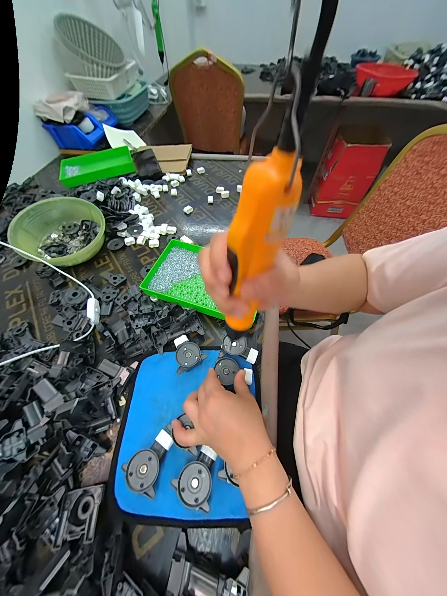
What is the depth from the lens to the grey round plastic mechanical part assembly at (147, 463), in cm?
26.8
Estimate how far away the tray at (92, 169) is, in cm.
70.3
